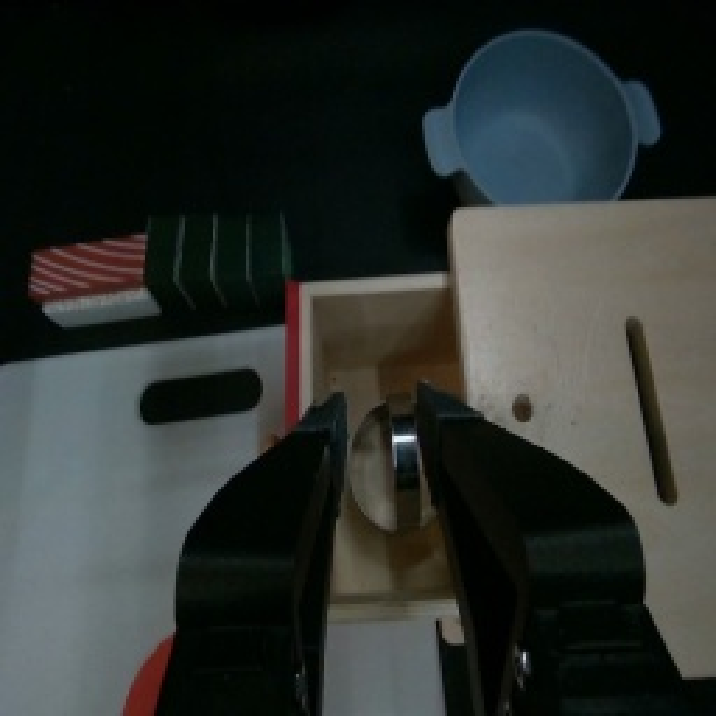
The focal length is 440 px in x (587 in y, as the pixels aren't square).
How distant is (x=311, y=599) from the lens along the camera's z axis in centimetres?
10.5

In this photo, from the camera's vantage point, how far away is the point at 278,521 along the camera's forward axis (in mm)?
77

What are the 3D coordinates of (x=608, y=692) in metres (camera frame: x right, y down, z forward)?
(0.037, 0.036, 0.063)

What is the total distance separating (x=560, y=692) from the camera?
0.207ft

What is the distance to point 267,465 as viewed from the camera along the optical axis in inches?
3.74

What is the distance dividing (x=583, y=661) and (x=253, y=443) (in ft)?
0.787

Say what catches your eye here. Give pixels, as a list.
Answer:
- cutter (390,471)
- open wooden box (557,337)

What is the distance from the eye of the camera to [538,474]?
8.6cm

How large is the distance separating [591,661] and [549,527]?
0.015 metres

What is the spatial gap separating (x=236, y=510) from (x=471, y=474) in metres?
0.049

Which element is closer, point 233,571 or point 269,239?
point 233,571

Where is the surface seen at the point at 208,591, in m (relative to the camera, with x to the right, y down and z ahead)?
(-0.024, 0.028, 0.070)

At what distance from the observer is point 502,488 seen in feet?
0.273

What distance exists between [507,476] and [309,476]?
4.0 cm

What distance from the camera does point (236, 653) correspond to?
0.068 meters

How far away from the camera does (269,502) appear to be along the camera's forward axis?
82 mm
